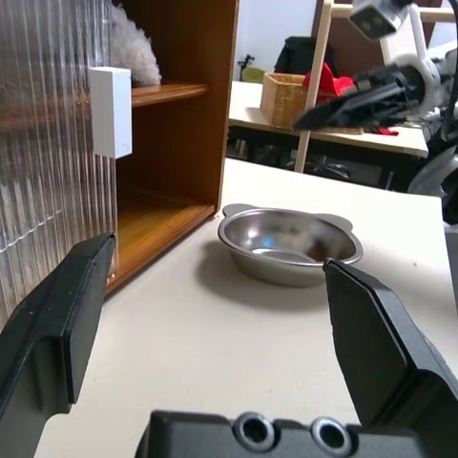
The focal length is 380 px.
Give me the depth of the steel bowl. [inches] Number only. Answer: 16.8
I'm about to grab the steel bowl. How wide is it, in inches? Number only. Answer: 5.2
